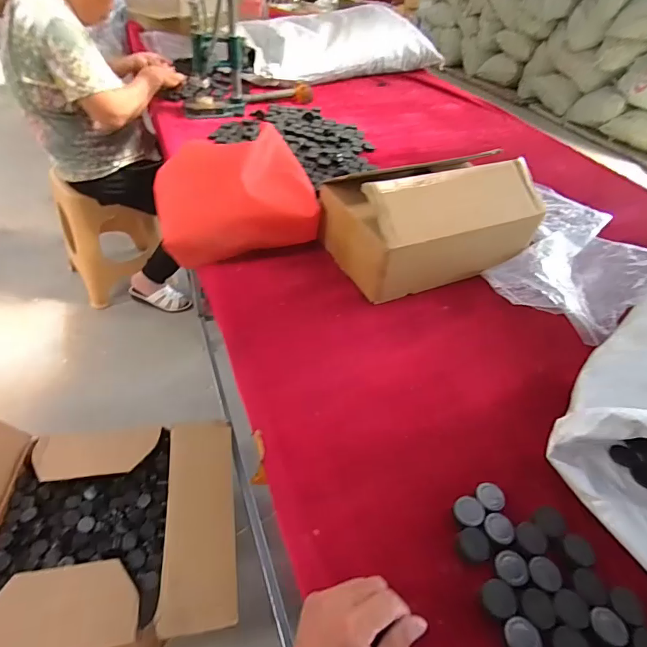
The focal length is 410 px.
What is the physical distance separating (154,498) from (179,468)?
8.9 centimetres

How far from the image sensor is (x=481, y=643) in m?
0.386

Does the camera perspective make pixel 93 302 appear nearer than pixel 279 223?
No

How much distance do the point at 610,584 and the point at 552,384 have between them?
0.281 m

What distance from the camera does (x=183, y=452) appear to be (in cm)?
109.1

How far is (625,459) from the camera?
55.1 cm

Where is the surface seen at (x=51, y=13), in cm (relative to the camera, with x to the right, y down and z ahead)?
(-77.9, -88.5, 118.1)

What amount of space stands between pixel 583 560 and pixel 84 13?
5.731 feet

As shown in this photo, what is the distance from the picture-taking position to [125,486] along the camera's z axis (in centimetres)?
101.1

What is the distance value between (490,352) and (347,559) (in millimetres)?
395

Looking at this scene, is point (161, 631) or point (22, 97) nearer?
point (161, 631)

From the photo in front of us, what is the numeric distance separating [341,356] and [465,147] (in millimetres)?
1049

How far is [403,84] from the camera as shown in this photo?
6.170ft

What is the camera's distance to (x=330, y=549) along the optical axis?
0.458 metres

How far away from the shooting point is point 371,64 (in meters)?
1.857

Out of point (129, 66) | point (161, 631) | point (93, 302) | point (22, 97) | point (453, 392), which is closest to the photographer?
point (453, 392)

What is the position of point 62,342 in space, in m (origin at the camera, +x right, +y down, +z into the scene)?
(-1.020, 0.073, 1.615)

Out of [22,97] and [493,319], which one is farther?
[22,97]

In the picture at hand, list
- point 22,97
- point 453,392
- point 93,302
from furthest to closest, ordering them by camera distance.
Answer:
point 93,302 → point 22,97 → point 453,392

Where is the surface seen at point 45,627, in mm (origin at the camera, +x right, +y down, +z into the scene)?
(-534, 582, 792)

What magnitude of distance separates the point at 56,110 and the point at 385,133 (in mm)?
1061

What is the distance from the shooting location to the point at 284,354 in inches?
24.50

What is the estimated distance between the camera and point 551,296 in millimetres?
715
